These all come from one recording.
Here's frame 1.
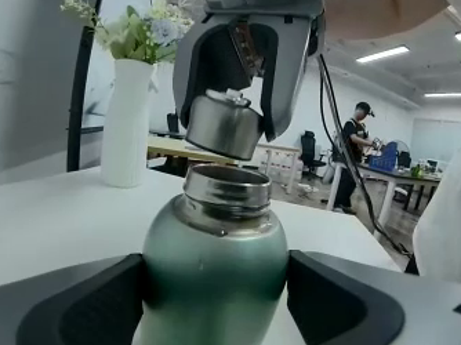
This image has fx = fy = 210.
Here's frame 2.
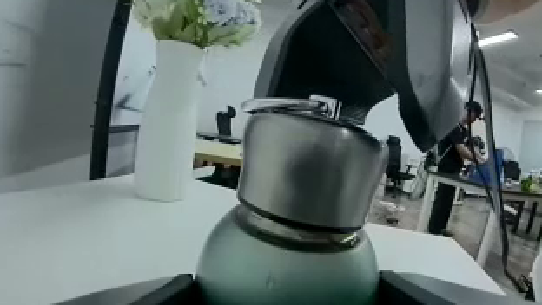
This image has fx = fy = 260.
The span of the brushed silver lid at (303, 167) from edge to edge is 5.2cm.
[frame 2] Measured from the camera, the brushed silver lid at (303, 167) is 8.8cm away.
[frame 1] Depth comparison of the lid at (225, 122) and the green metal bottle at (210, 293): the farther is the lid.
